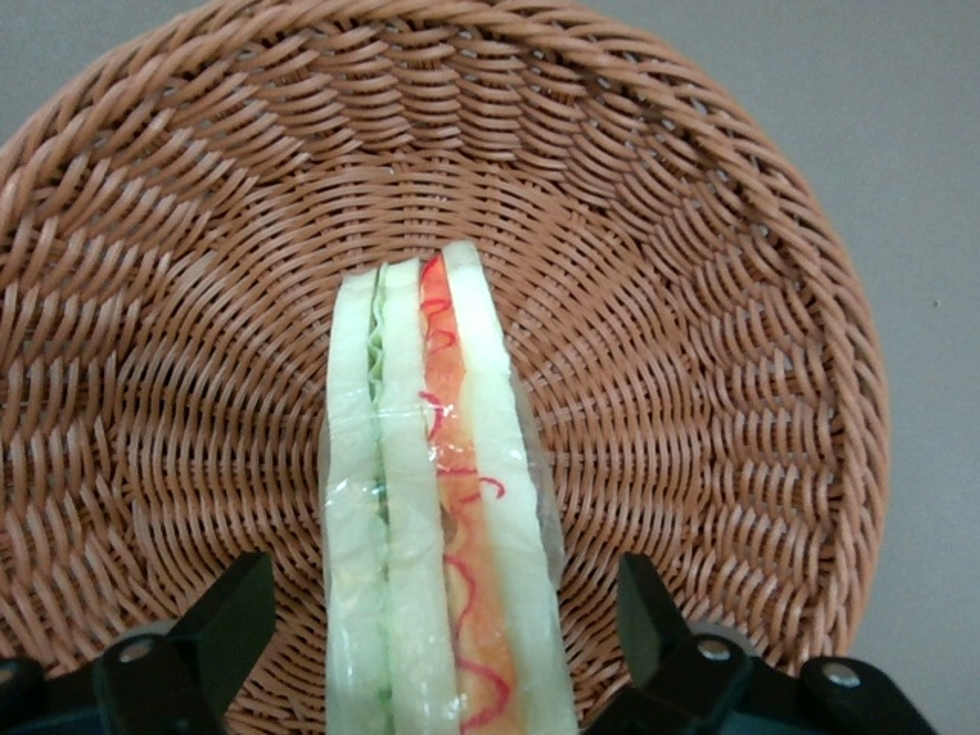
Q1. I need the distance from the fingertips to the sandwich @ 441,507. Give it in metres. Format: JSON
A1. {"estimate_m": 0.040}

